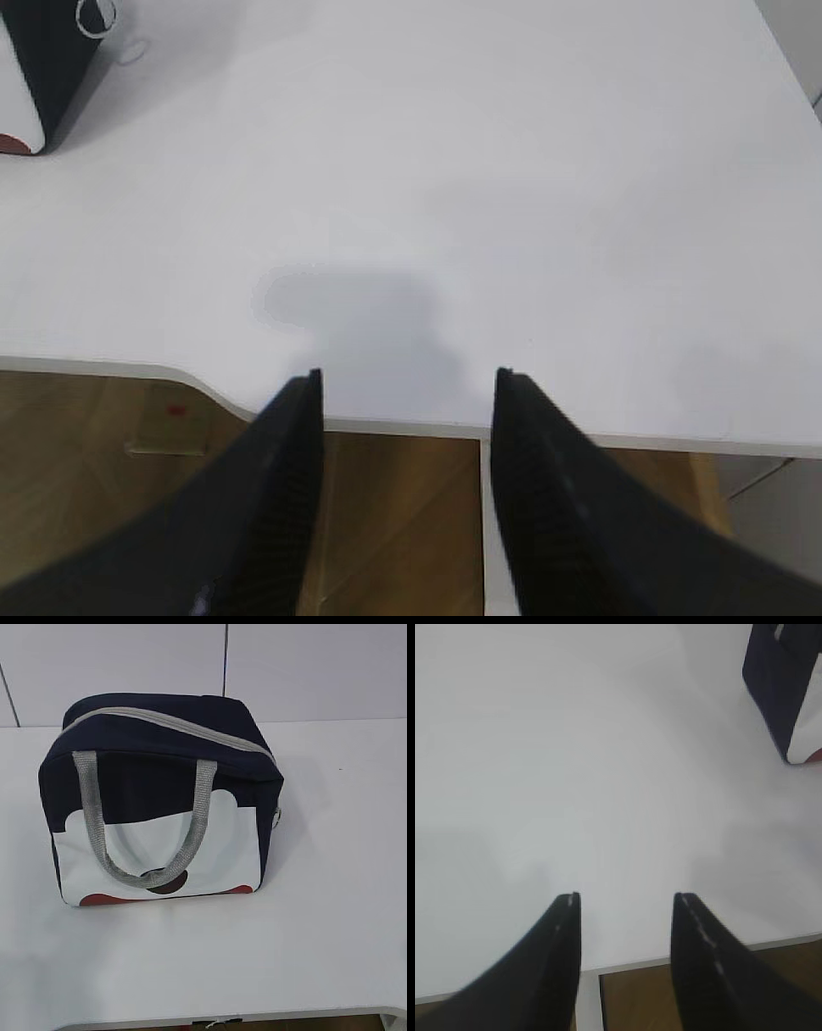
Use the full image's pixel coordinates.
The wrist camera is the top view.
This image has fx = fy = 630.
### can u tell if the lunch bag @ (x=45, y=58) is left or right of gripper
left

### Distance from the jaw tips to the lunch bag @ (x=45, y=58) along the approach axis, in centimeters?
31.1 cm

